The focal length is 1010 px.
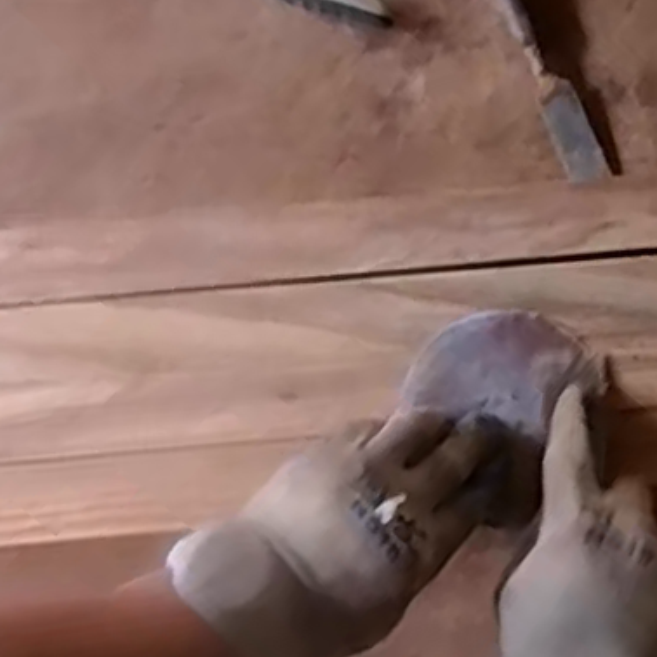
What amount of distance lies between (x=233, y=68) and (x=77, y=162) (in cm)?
11.4

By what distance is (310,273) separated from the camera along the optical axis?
579 mm

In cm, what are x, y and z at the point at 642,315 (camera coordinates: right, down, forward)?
(17.7, -0.7, 55.2)

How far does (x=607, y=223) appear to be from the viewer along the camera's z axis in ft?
1.84

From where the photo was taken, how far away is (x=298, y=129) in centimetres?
63.1

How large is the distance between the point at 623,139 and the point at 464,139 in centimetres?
9.9

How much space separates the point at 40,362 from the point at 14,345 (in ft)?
0.06

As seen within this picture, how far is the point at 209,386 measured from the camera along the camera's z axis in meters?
0.58

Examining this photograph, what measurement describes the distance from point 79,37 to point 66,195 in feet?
0.33

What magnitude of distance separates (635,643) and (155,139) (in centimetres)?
40.5

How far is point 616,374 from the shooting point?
1.803 ft

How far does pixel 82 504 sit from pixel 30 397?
6.6 cm

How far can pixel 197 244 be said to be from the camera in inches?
23.07

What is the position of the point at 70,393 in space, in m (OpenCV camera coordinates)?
(-0.141, 0.035, 0.590)

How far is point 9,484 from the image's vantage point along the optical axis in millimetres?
589

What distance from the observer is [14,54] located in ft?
2.16

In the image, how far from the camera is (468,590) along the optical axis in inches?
22.88

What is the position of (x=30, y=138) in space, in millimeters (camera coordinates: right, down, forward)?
(-184, -121, 658)
